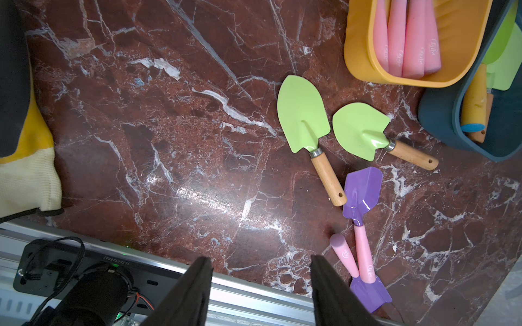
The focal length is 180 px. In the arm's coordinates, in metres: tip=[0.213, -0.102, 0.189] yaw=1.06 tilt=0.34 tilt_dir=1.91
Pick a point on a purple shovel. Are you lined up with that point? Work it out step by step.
Purple shovel: pixel (363, 182)
Going straight down, the gripper lands at: (232, 171)
Gap right in the picture ≈ 0.210 m
Gap up in the picture ≈ -0.027 m
Picture right, in the arm's axes = (cos(yaw), sin(yaw)) = (cos(1.06), sin(1.06)) = (0.489, 0.872)
Picture up, in the arm's axes = (-sin(yaw), cos(yaw)) = (-0.872, 0.489)
Move = gap right × picture right + gap up × picture up = 0.210 × (0.489, 0.872) + (-0.027) × (-0.872, 0.489) = (0.126, 0.170) m
Target = tip + move = (0.213, -0.102) + (0.126, 0.170) = (0.339, 0.068) m
Length of the move = √(0.126² + 0.170²) = 0.212 m
Lined up (within 0.02 m)? 0.212 ≥ 0.02, so no
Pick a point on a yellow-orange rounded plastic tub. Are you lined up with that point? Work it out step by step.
Yellow-orange rounded plastic tub: pixel (461, 16)
Going straight down, the gripper lands at: (232, 171)
Gap right in the picture ≈ 0.307 m
Gap up in the picture ≈ 0.193 m
Picture right, in the arm's axes = (cos(yaw), sin(yaw)) = (cos(1.06), sin(1.06)) = (0.489, 0.872)
Picture up, in the arm's axes = (-sin(yaw), cos(yaw)) = (-0.872, 0.489)
Move = gap right × picture right + gap up × picture up = 0.307 × (0.489, 0.872) + 0.193 × (-0.872, 0.489) = (-0.018, 0.362) m
Target = tip + move = (0.213, -0.102) + (-0.018, 0.362) = (0.195, 0.260) m
Length of the move = √((-0.018)² + 0.362²) = 0.362 m
Lined up (within 0.02 m)? 0.362 ≥ 0.02, so no
